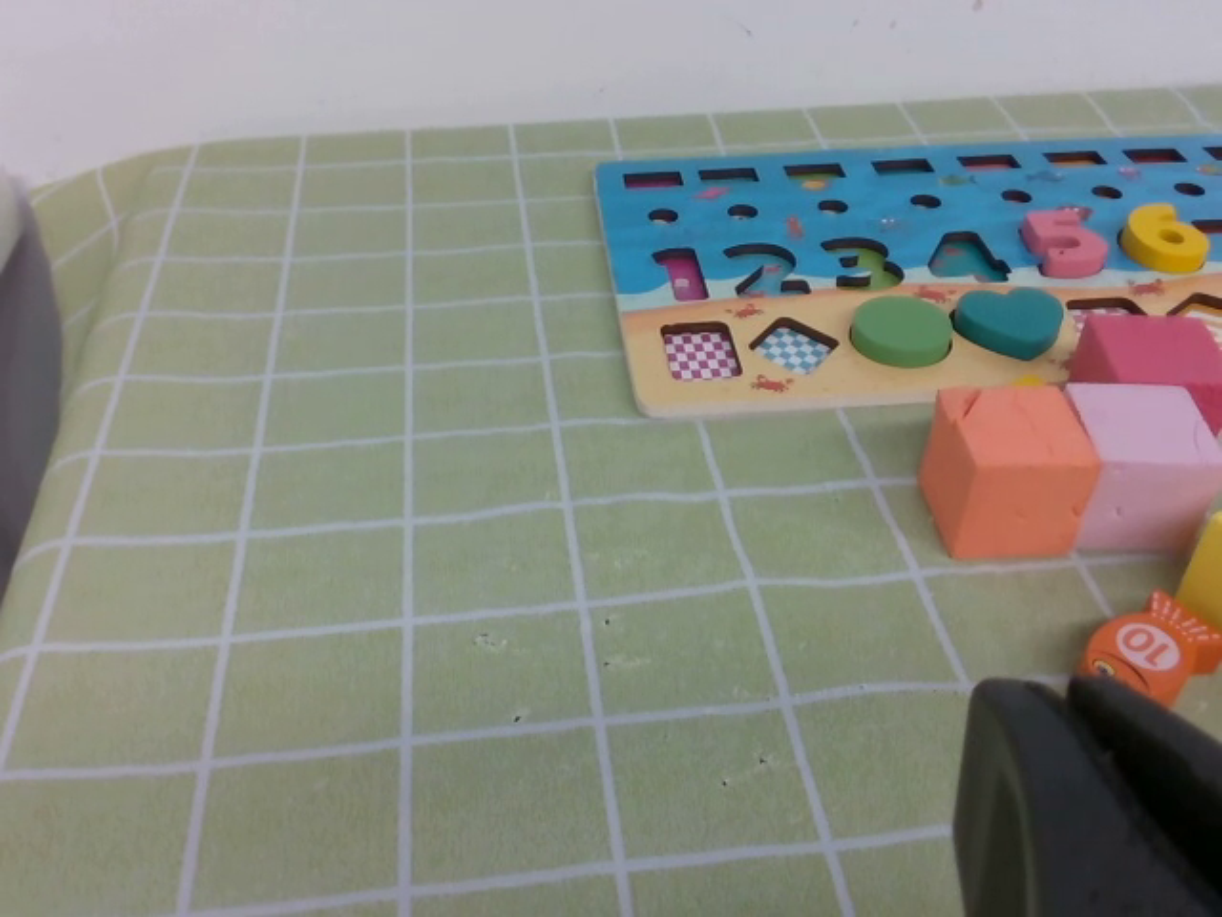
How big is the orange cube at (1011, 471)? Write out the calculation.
Physical span ~ 5.1 cm
Endpoints: (921, 475), (1100, 469)
Span in the image = sqrt((1100 - 921)**2 + (475 - 469)**2) = 179 px
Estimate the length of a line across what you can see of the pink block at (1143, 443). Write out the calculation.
Physical span ~ 4.6 cm
Endpoints: (1143, 386), (1143, 549)
Span in the image = 549 - 386 = 163 px
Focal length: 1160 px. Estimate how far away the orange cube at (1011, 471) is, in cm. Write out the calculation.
Distance = focal length * physical span / span in the image = 1160 * 5.1 / 179 = 33.1 cm
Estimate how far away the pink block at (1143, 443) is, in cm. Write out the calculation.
Distance = focal length * physical span / span in the image = 1160 * 4.6 / 163 = 32.7 cm
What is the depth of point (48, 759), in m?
0.274
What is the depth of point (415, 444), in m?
0.365
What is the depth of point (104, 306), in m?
0.428
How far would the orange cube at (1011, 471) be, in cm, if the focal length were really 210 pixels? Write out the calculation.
Distance = focal length * physical span / span in the image = 210 * 5.1 / 179 = 6.0 cm
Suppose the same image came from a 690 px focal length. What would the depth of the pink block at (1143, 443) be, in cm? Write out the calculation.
Distance = focal length * physical span / span in the image = 690 * 4.6 / 163 = 19.5 cm
